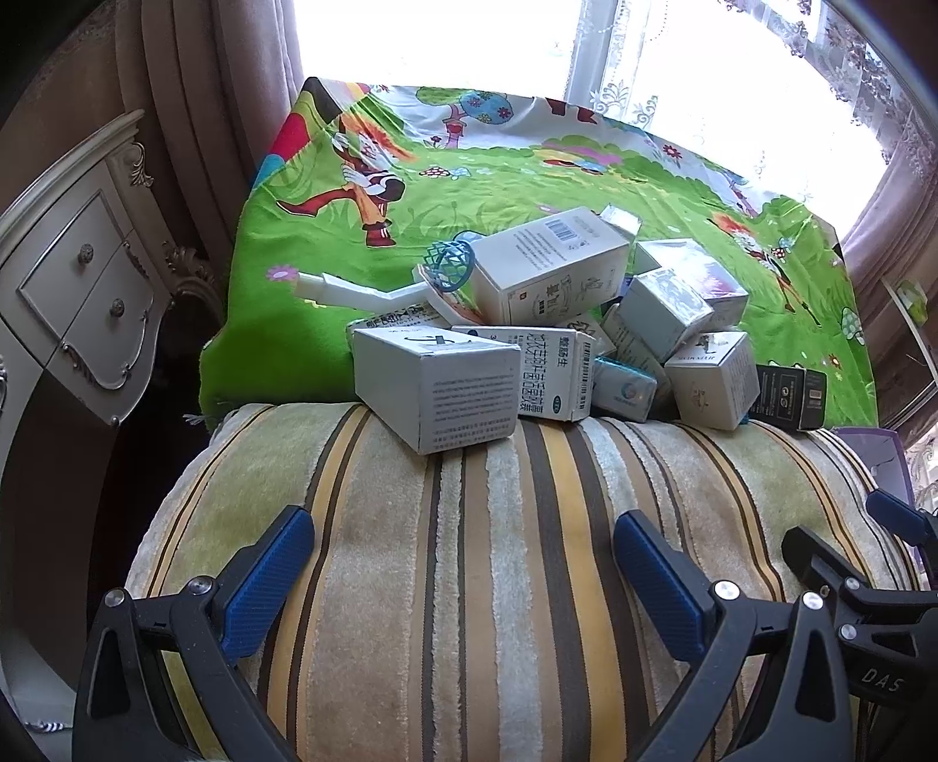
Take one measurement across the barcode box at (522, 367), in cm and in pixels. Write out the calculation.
True size ≈ 4.0 cm
Edges: (521, 414), (523, 327)
Size in the image = √((523 − 521)² + (414 − 327)²) = 87 px
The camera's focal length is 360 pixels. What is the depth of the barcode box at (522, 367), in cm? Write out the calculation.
Depth = focal length × true size ÷ size in the image = 360 × 4.0 ÷ 87 = 16.6 cm
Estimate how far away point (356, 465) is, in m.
0.130
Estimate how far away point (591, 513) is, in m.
0.110
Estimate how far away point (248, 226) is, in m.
0.219
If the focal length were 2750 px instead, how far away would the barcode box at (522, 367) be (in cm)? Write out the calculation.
Depth = focal length × true size ÷ size in the image = 2750 × 4.0 ÷ 87 = 126.4 cm
